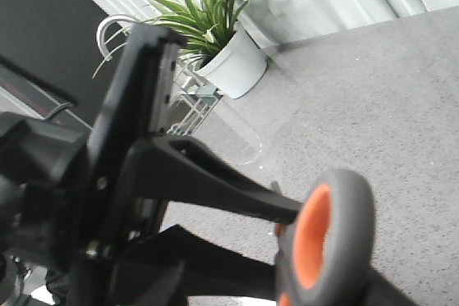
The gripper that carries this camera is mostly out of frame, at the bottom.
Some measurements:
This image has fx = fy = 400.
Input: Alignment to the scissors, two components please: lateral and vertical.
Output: Right: 1.6 cm; up: 3.0 cm.
